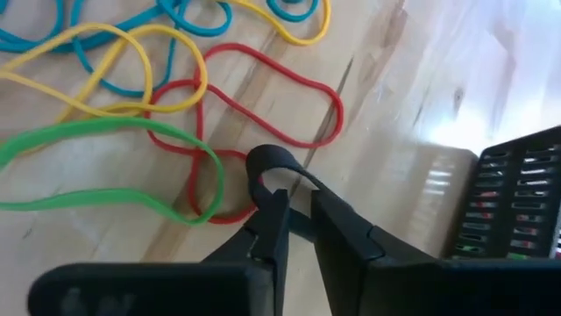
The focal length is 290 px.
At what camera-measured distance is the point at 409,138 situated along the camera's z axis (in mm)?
167

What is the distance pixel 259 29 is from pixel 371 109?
0.072 metres

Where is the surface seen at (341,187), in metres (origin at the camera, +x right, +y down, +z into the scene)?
(0.032, 0.015, 0.144)

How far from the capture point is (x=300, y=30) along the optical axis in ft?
0.456

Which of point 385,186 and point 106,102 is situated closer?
point 106,102

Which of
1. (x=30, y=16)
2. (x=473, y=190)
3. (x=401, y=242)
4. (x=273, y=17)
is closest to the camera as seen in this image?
(x=401, y=242)

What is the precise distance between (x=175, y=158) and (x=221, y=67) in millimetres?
43

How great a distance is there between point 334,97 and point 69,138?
0.112 meters

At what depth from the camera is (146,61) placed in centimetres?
10.5

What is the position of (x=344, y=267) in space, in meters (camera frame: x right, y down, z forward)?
(0.017, 0.028, 0.073)

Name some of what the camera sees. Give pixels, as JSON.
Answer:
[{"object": "red band", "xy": [263, 114]}, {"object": "green band", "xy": [95, 167]}, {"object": "short black band", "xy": [273, 163]}]

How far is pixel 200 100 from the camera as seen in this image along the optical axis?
0.115 metres

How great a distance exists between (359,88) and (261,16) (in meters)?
0.062

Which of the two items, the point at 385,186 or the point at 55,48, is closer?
the point at 55,48

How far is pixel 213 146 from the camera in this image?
118mm

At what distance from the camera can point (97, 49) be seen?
0.332ft

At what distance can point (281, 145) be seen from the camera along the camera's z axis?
0.131 meters

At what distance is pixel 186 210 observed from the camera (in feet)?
0.367
